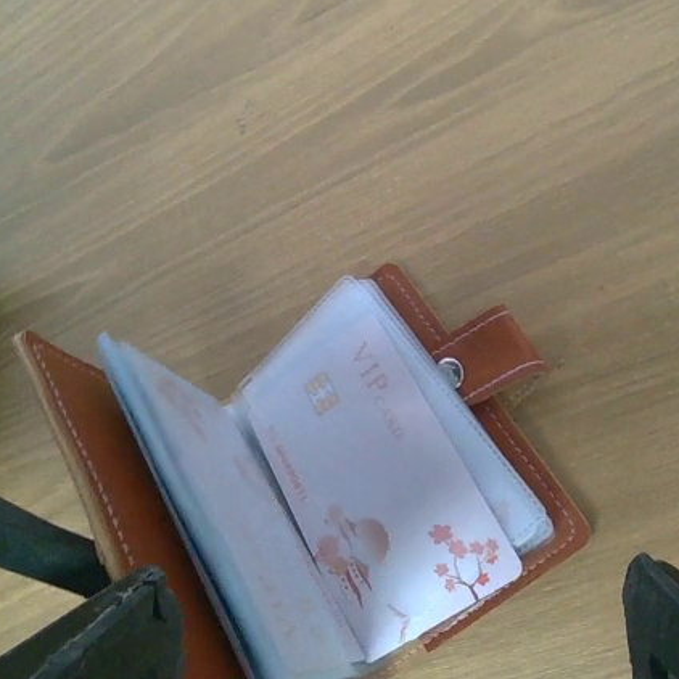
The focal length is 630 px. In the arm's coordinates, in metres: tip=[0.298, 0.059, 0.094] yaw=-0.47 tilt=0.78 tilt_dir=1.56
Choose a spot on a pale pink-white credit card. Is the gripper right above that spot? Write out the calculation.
Pale pink-white credit card: pixel (383, 497)
Spot straight below the gripper: (514, 571)
Gap right in the image: about -0.035 m
Gap up in the image: about 0.019 m
Image right, in the arm's axes = (cos(yaw), sin(yaw)) = (cos(-0.47), sin(-0.47)) = (0.892, -0.453)
Image up, in the arm's axes = (-sin(yaw), cos(yaw)) = (0.453, 0.892)
Move = gap right * image right + gap up * image up = -0.035 * (0.892, -0.453) + 0.019 * (0.453, 0.892) = (-0.023, 0.033) m
Goal = tip + move = (0.298, 0.059) + (-0.023, 0.033) = (0.275, 0.092) m
Distance to move = sqrt((-0.023)^2 + 0.033^2) = 0.040 m
Lined up (within 0.02 m)? 0.040 >= 0.02, so no
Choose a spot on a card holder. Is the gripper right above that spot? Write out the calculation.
Card holder: pixel (78, 433)
Spot straight below the gripper: (514, 571)
Gap right in the image: about -0.065 m
Gap up in the image: about 0.030 m
Image right, in the arm's axes = (cos(yaw), sin(yaw)) = (cos(-0.47), sin(-0.47)) = (0.892, -0.453)
Image up, in the arm's axes = (-sin(yaw), cos(yaw)) = (0.453, 0.892)
Move = gap right * image right + gap up * image up = -0.065 * (0.892, -0.453) + 0.030 * (0.453, 0.892) = (-0.044, 0.056) m
Goal = tip + move = (0.298, 0.059) + (-0.044, 0.056) = (0.254, 0.115) m
Distance to move = sqrt((-0.044)^2 + 0.056^2) = 0.071 m
Lined up (within 0.02 m)? 0.071 >= 0.02, so no
